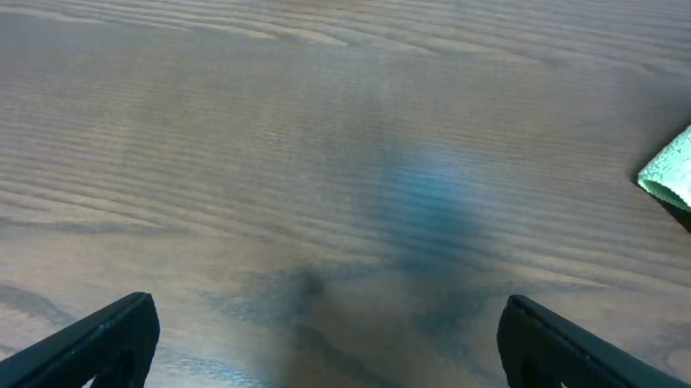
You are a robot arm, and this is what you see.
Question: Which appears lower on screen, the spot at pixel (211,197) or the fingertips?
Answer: The fingertips are lower in the camera image.

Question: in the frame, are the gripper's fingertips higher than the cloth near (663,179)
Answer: No.

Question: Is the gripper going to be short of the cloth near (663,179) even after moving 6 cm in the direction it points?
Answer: yes

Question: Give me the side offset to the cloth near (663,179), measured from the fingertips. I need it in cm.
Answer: I'd say 20.5 cm to the right.

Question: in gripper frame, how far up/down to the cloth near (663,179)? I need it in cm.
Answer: Shift 2.5 cm down.

